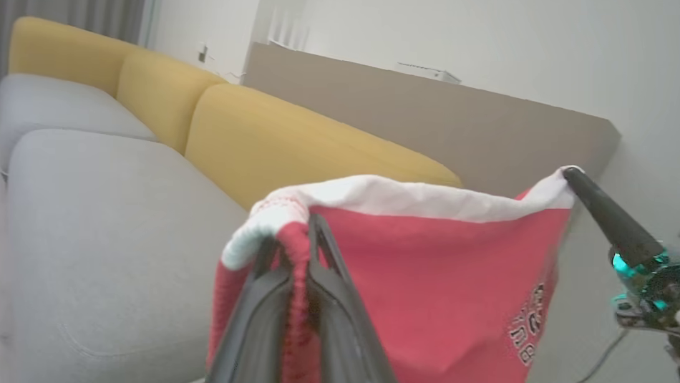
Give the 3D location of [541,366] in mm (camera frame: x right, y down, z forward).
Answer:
(606, 531, 1107)

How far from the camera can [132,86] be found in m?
1.99

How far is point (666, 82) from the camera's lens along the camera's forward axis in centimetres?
96.6

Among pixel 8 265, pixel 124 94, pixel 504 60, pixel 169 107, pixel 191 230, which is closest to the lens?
pixel 191 230

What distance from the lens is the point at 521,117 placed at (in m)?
0.93

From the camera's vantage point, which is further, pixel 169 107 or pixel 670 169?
pixel 169 107

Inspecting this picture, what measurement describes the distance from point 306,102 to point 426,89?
531 mm

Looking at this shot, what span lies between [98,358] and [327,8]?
179.6 centimetres

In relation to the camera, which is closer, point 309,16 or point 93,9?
point 309,16

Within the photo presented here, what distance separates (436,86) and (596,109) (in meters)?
0.44

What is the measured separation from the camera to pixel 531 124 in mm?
915

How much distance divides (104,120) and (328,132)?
1.06 m

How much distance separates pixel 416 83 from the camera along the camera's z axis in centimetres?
112.7

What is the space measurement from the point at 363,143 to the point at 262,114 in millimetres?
421

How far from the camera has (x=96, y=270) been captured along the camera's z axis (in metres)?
0.55

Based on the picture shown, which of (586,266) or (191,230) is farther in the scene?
(586,266)

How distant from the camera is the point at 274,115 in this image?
1.14 metres

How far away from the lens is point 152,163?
3.564 feet

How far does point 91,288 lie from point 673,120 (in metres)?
1.35

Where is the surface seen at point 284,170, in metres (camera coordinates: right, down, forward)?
(-0.166, -0.062, 1.036)

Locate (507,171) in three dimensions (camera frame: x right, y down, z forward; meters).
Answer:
(0.422, -0.050, 0.944)

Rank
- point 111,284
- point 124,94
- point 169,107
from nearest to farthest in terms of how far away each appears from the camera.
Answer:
point 111,284
point 169,107
point 124,94

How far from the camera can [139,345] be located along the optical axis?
1.550 feet
